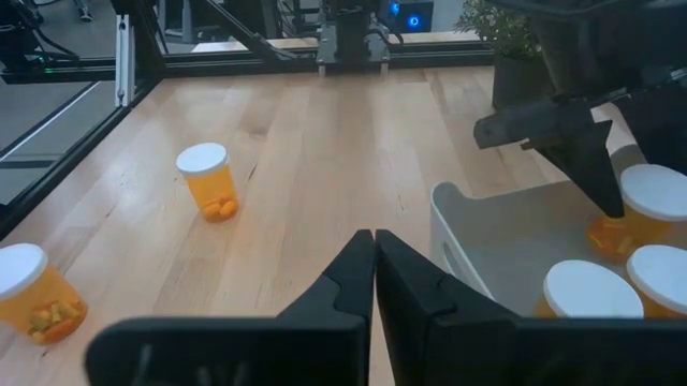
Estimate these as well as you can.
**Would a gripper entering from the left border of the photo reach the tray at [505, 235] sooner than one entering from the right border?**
No.

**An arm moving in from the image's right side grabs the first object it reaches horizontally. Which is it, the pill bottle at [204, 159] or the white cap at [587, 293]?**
The white cap.

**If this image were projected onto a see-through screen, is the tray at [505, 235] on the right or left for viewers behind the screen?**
Left.

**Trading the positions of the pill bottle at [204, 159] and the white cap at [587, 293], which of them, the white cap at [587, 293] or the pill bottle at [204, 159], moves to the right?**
The pill bottle.

